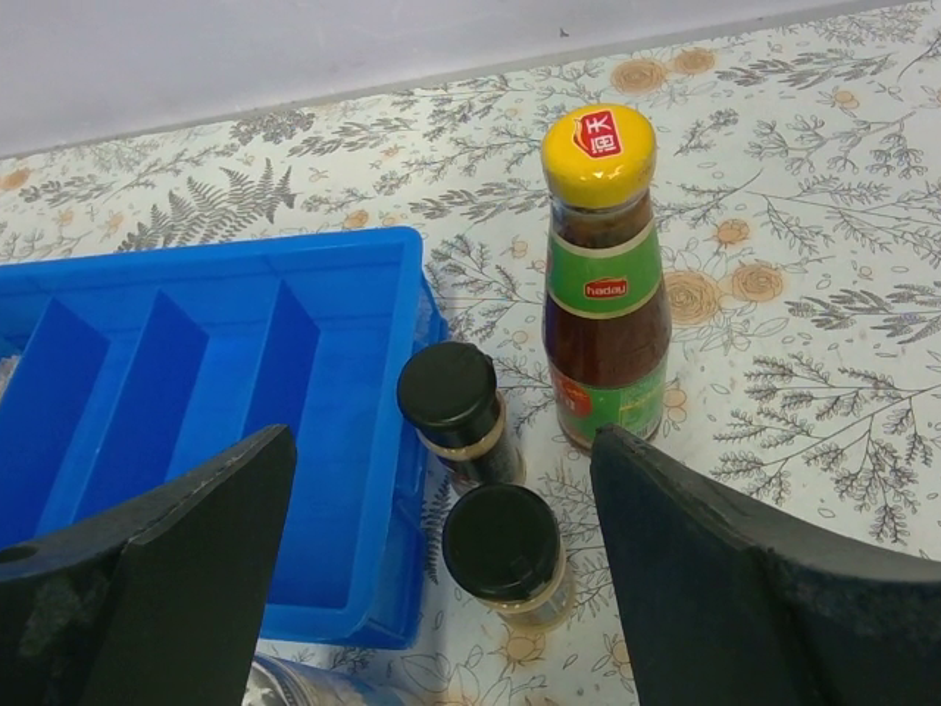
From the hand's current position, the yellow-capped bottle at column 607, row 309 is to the right.
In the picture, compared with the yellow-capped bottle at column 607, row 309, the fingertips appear lower.
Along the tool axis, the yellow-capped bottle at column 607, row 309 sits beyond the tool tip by 7.6 centimeters.
